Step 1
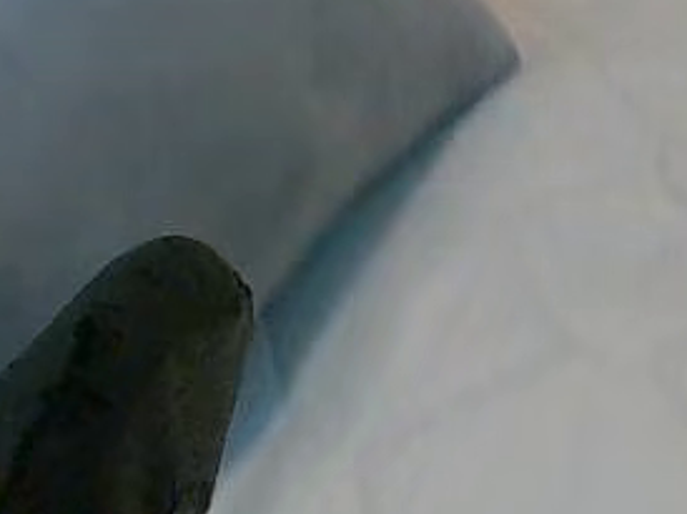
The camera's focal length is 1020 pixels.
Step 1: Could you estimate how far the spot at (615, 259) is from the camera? 15.5 inches
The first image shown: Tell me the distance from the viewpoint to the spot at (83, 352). 3.2 inches
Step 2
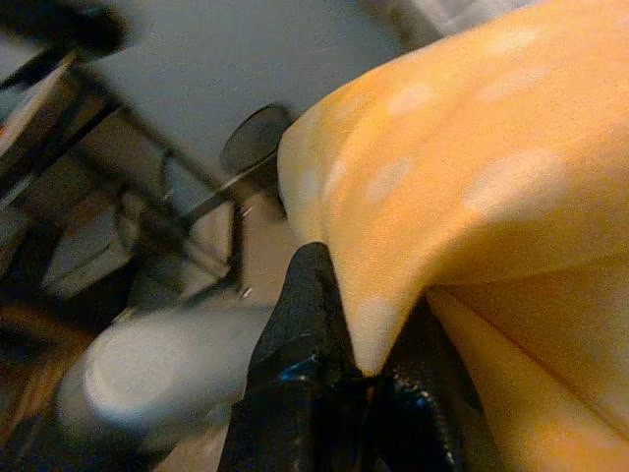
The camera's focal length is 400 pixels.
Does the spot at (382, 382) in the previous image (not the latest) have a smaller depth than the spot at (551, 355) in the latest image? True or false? false
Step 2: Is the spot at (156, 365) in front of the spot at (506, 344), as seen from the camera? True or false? false
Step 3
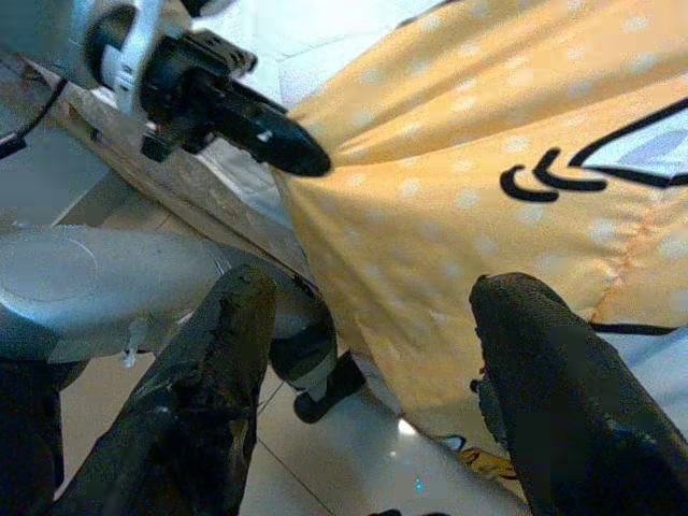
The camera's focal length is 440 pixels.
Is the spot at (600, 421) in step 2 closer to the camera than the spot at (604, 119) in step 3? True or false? true
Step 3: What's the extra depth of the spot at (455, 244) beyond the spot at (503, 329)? 6.5 inches
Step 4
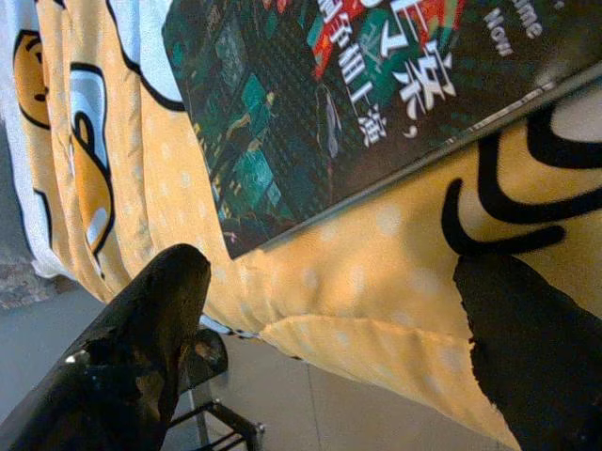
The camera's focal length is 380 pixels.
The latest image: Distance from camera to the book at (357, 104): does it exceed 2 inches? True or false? true
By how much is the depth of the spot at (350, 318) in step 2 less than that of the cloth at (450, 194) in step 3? 7.1 inches
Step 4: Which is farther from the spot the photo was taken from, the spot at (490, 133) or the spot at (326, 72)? the spot at (326, 72)
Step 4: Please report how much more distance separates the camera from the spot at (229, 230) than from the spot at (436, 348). 2.5 inches
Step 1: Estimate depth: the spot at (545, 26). 21.9 inches
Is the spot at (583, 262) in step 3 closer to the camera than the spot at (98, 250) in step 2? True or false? true
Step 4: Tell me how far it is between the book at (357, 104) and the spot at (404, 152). 0.8 inches
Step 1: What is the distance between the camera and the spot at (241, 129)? 15.0 inches
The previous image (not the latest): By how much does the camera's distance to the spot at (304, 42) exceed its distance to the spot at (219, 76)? 4.4 inches
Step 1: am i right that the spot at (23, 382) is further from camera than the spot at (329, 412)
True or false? false
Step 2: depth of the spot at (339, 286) 2.7 inches
